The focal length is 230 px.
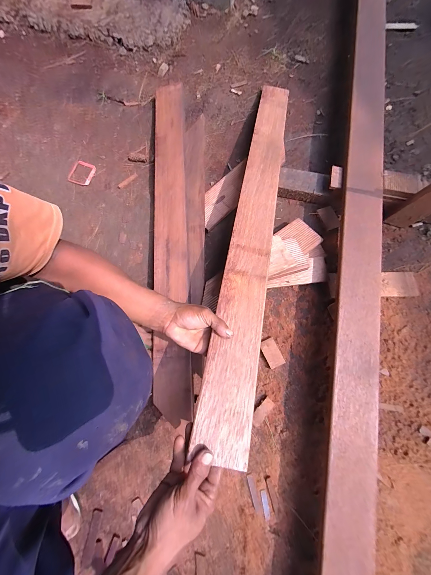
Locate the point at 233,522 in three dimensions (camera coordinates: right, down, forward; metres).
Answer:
(0.035, 0.469, 0.474)

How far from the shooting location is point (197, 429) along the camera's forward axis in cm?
34.6

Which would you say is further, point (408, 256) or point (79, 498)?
point (408, 256)

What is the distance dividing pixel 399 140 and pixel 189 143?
65.1 cm

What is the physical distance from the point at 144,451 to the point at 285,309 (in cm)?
45.2

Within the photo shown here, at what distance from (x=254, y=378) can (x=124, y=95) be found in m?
0.944

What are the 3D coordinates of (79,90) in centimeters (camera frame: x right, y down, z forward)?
(-47.3, -68.1, 77.9)

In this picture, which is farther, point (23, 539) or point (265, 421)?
point (265, 421)

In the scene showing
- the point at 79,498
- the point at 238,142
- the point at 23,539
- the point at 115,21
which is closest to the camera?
the point at 23,539

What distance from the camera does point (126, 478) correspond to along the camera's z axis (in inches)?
19.60

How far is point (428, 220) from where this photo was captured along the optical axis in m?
0.639

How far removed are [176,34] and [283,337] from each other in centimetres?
106.3

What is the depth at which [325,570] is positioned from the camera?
0.391 metres

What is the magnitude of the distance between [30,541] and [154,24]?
4.267 ft

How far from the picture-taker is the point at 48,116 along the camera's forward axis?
2.472ft

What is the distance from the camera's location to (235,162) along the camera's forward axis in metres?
0.688

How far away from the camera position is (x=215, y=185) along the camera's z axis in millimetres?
664

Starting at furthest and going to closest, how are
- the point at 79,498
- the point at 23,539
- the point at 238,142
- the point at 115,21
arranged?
the point at 115,21
the point at 238,142
the point at 79,498
the point at 23,539

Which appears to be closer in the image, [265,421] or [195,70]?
[265,421]

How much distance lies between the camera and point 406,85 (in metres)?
0.764

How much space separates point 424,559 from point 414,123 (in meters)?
1.093

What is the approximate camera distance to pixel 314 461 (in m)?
0.510

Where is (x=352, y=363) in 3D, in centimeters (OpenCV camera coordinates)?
(27.4, 15.1, 47.2)
